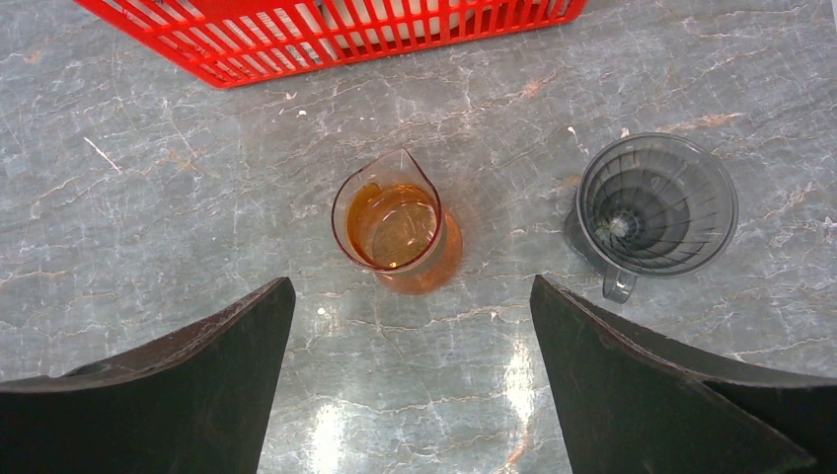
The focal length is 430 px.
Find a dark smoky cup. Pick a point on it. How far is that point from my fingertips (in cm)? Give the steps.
Where the fingertips would meet: pixel (410, 288), depth ≈ 14.9 cm
Dark smoky cup: pixel (656, 204), depth ≈ 34.3 cm
Forward = object depth − fingertip depth = 34.3 − 14.9 = 19.4 cm
Right of the fingertips ≈ 19.7 cm
Down from the fingertips ≈ -4.4 cm
Straight-line distance = √(forward² + right² + down²) = √(19.4² + 19.7² + (-4.4)²) = 28.0 cm
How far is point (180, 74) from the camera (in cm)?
46.7
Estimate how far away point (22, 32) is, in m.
0.51
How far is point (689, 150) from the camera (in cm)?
30.1
